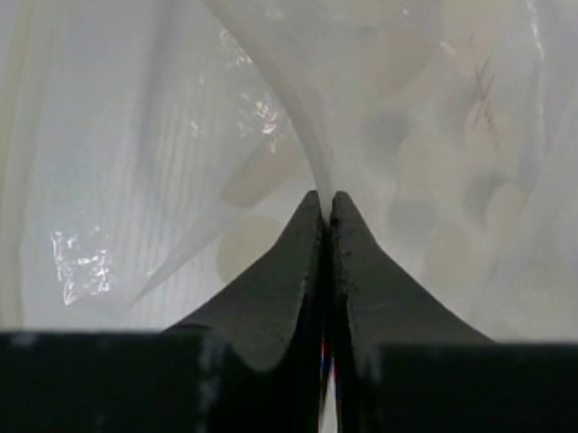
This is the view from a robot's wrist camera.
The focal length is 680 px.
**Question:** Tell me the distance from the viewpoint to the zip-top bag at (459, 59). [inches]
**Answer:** 13.6 in

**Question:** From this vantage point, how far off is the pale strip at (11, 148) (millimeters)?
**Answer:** 346 mm

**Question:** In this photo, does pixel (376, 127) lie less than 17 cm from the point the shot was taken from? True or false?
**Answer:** false

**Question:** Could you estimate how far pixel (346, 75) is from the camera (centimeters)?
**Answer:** 34.9 cm

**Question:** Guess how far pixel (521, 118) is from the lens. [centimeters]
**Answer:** 35.4 cm

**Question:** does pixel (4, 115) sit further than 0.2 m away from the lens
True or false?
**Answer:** true

